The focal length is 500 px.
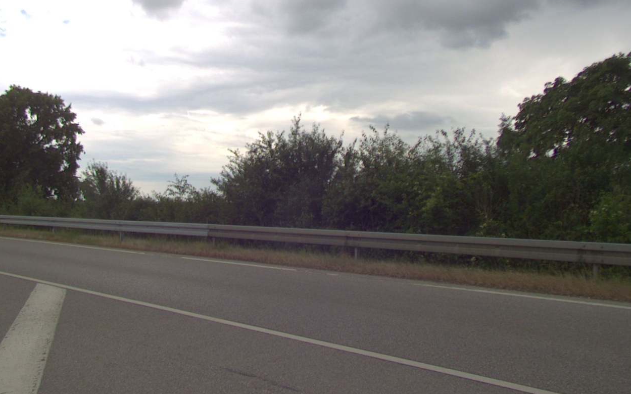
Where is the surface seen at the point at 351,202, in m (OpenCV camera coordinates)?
(0.82, 0.13, 12.35)

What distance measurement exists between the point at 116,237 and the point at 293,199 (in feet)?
19.6

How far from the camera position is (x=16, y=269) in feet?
31.2

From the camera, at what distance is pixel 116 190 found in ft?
59.5

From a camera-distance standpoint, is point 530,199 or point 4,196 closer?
point 530,199

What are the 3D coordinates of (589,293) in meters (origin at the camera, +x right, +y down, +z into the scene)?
(3.80, 1.31, 7.77)

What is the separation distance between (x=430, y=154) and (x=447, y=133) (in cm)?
57

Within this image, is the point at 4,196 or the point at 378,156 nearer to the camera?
the point at 378,156

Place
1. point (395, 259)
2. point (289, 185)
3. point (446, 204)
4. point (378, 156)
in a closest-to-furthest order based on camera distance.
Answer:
point (446, 204), point (395, 259), point (378, 156), point (289, 185)

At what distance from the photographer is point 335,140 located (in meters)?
13.7

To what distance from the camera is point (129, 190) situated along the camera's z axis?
61.1 ft

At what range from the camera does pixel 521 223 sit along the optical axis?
1046 cm

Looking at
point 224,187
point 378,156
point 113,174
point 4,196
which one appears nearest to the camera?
point 378,156

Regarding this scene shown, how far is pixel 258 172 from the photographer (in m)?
15.4

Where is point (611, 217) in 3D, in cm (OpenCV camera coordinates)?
(487, 32, 926)

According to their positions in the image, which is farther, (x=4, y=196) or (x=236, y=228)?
(x=4, y=196)

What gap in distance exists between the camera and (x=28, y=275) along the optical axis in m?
8.79

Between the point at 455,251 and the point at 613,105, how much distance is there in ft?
73.8

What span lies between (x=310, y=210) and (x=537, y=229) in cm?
499

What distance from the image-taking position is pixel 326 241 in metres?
10.7

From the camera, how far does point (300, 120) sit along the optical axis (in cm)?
1369

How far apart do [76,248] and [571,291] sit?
1215 centimetres

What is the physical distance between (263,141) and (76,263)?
6306 millimetres
